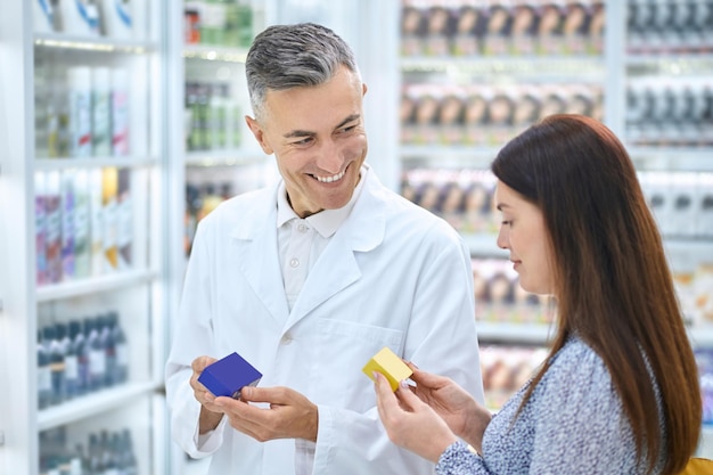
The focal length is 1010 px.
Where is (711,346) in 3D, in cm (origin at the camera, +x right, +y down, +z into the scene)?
(182, 56, 518)

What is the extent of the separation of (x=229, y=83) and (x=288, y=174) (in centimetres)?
278

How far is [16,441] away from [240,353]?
147 cm

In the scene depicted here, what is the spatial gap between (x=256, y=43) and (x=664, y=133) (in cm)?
368

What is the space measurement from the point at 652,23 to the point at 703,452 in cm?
356

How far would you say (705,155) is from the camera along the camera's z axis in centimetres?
514

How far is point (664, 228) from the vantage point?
205 inches

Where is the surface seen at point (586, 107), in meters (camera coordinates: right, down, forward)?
(1.23, -0.69, 5.39)

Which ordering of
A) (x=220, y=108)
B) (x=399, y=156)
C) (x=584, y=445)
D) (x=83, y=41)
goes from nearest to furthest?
(x=584, y=445) → (x=83, y=41) → (x=220, y=108) → (x=399, y=156)

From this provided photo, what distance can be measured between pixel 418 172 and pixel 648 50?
4.54 feet

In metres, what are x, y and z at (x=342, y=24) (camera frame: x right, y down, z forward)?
(-0.08, -1.16, 5.49)

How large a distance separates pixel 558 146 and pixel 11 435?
231 centimetres

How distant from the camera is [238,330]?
206 cm

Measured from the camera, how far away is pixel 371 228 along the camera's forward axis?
6.66 feet

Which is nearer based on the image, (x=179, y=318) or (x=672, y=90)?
(x=179, y=318)

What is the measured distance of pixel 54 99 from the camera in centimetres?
360

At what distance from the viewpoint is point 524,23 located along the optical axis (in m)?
5.41

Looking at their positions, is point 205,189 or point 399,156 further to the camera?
point 399,156

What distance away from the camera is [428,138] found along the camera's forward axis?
5578 mm

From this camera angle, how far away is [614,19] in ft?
17.0

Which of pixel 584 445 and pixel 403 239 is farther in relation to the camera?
pixel 403 239

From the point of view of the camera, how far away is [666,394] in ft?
4.75

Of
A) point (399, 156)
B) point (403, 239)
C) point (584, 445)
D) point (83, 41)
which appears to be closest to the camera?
point (584, 445)
